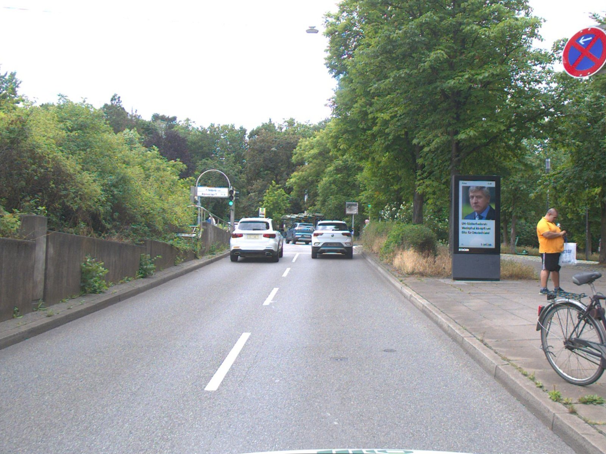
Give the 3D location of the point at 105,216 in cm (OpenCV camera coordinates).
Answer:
(-437, -21, 1376)

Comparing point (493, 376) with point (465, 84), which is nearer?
point (493, 376)

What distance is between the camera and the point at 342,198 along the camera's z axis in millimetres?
55239

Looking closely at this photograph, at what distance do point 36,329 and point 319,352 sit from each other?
391 centimetres

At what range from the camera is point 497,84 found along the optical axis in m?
16.0

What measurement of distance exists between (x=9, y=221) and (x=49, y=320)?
59.1 inches

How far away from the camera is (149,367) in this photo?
673cm

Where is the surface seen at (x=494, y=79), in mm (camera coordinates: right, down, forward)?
(4950, -3634, 15551)

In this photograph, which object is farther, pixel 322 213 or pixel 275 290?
pixel 322 213

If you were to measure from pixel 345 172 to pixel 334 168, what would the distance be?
1.08 m

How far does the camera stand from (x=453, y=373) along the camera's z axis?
6.40 m

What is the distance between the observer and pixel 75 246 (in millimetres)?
11028

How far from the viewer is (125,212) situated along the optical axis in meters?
15.5

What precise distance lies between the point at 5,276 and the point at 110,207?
17.6ft

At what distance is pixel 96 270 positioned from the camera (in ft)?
38.0

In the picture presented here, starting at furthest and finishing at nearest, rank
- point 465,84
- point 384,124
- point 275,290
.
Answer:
point 384,124
point 465,84
point 275,290

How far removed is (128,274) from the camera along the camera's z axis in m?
14.1

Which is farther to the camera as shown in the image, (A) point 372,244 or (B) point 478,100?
(A) point 372,244

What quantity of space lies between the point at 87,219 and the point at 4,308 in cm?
495

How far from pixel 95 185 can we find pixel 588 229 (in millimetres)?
30611

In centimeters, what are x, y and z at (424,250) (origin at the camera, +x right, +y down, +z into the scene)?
(344, 63, 1723)

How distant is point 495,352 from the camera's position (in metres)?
6.74

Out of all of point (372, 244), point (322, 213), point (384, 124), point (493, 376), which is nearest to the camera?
point (493, 376)
